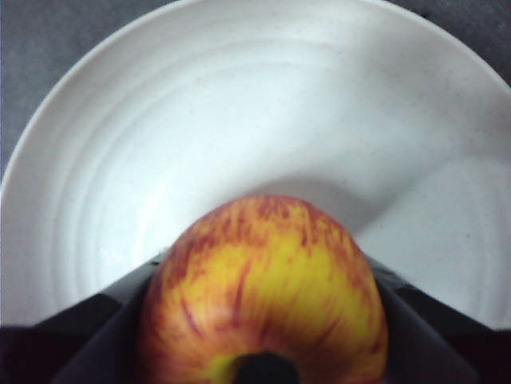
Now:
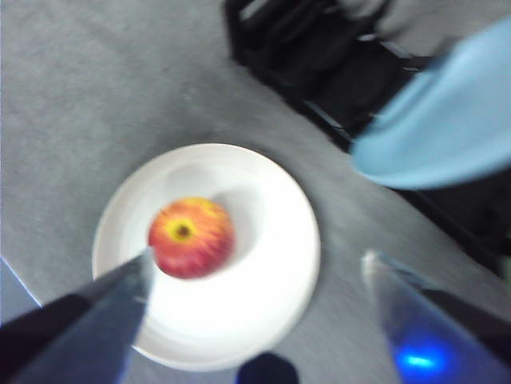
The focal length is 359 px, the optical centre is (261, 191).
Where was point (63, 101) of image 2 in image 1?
out of view
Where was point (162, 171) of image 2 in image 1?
[162, 60]
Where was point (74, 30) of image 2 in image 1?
out of view
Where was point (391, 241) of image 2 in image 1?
out of view
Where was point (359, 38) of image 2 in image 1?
out of view
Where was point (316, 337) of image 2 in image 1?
out of view
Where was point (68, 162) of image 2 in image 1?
out of view
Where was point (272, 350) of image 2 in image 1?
out of view
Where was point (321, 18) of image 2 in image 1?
out of view
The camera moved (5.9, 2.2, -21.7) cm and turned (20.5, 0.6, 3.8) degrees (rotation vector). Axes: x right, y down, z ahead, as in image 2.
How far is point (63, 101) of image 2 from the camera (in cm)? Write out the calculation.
In image 1: out of view, so can't triangulate
Estimated depth ≈ 38.5 cm
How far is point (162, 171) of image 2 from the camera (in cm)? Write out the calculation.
In image 1: (162, 60)
Lens distortion: small
With the camera's turn undone = (162, 60) rotated by (-20.5, -0.6, -3.8) degrees = (160, 200)
Shift in y = 200 − 171 = 29 px
Pixels from centre = 200 − 191 = 9 px
Depth = (focal length × move down − pixels from centre × move ahead) ÷ shift = (359 × 2.2 − 9 × (-21.7)) ÷ 29 = (789.8 − (-195.3)) ÷ 29 = 985.1 ÷ 29 = 34.0 cm
